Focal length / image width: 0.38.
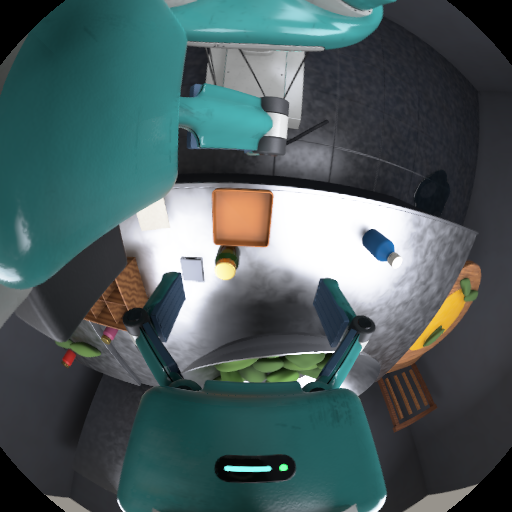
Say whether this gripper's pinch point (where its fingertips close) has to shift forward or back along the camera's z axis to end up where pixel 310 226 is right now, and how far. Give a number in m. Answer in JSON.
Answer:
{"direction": "forward", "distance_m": 0.316}

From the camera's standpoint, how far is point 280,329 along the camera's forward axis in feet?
2.084

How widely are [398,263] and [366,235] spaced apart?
0.122 m

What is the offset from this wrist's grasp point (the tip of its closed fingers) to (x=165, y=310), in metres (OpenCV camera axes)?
(-0.048, 0.008, -0.035)

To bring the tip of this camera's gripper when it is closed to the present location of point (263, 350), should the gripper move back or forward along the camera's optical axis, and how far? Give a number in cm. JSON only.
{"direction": "forward", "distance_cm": 27.8}

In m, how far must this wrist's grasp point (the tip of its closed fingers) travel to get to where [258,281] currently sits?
0.397

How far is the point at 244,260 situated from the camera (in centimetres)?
49.4

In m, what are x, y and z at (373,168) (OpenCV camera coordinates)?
(0.798, -0.594, 1.043)

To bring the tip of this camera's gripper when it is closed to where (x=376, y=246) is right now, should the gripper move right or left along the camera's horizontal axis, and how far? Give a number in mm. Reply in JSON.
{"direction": "right", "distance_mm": 294}

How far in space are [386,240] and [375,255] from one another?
46 mm

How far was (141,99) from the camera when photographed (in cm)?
1.9

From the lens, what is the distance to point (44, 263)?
1.0 centimetres

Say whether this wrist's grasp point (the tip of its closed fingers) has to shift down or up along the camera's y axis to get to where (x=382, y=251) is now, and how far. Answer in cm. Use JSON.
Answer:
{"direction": "up", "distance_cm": 3.4}

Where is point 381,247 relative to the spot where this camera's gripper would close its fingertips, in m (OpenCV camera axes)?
(0.300, -0.044, 0.253)

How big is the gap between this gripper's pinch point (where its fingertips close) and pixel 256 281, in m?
0.397

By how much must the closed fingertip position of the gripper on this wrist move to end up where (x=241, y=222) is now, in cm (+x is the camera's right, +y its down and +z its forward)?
(-3.0, -10.1, 30.6)

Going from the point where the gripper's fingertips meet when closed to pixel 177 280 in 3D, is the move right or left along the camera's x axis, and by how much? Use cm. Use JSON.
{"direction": "left", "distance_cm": 4.8}

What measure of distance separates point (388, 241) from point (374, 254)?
0.049 meters

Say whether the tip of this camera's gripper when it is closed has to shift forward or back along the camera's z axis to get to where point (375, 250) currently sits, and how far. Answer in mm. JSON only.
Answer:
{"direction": "forward", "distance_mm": 268}

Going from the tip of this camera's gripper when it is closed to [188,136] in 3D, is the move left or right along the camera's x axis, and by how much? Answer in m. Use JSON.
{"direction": "left", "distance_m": 0.019}
